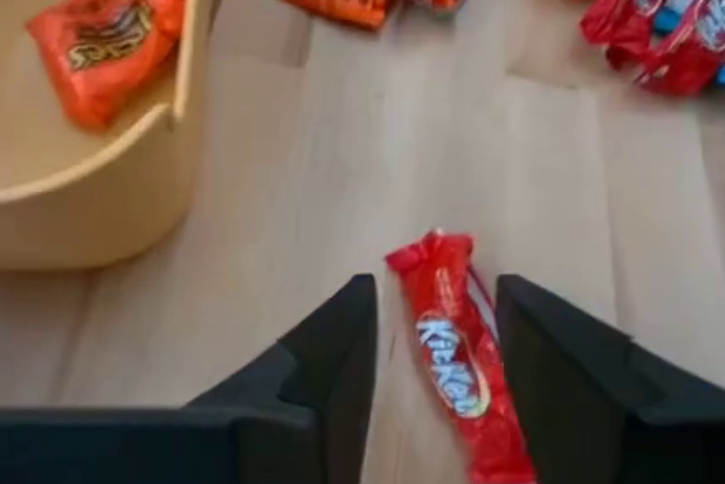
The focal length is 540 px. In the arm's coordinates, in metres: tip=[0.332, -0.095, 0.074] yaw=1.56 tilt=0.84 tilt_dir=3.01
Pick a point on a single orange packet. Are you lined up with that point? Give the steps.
Single orange packet: at (104, 37)
Going straight down, the gripper lands at: (388, 371)
Gap right in the image ≈ -0.110 m
Gap up in the image ≈ 0.112 m
Image right, in the arm's axes = (cos(yaw), sin(yaw)) = (cos(1.56), sin(1.56)) = (0.011, 1.000)
Image up, in the arm's axes = (-sin(yaw), cos(yaw)) = (-1.000, 0.011)
Move = gap right × image right + gap up × image up = -0.110 × (0.011, 1.000) + 0.112 × (-1.000, 0.011) = (-0.113, -0.109) m
Goal = tip + move = (0.332, -0.095) + (-0.113, -0.109) = (0.219, -0.204) m
Length of the move = √((-0.113)² + (-0.109)²) = 0.157 m
Lined up (within 0.02 m)? 0.157 ≥ 0.02, so no
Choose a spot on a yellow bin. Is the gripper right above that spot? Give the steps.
Yellow bin: at (55, 215)
Going straight down, the gripper lands at: (388, 371)
Gap right in the image ≈ -0.087 m
Gap up in the image ≈ 0.020 m
Image right, in the arm's axes = (cos(yaw), sin(yaw)) = (cos(1.56), sin(1.56)) = (0.011, 1.000)
Image up, in the arm's axes = (-sin(yaw), cos(yaw)) = (-1.000, 0.011)
Move = gap right × image right + gap up × image up = -0.087 × (0.011, 1.000) + 0.020 × (-1.000, 0.011) = (-0.021, -0.087) m
Goal = tip + move = (0.332, -0.095) + (-0.021, -0.087) = (0.311, -0.182) m
Length of the move = √((-0.021)² + (-0.087)²) = 0.089 m
Lined up (within 0.02 m)? 0.089 ≥ 0.02, so no
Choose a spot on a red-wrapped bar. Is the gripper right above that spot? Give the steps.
Red-wrapped bar: at (458, 377)
Going straight down, the gripper lands at: (388, 371)
Gap right in the image ≈ 0.019 m
Gap up in the image ≈ -0.005 m
Image right, in the arm's axes = (cos(yaw), sin(yaw)) = (cos(1.56), sin(1.56)) = (0.011, 1.000)
Image up, in the arm's axes = (-sin(yaw), cos(yaw)) = (-1.000, 0.011)
Move = gap right × image right + gap up × image up = 0.019 × (0.011, 1.000) + (-0.005) × (-1.000, 0.011) = (0.005, 0.019) m
Goal = tip + move = (0.332, -0.095) + (0.005, 0.019) = (0.337, -0.076) m
Length of the move = √(0.005² + 0.019²) = 0.01965 m
Lined up (within 0.02 m)? 0.01965 < 0.02, so yes
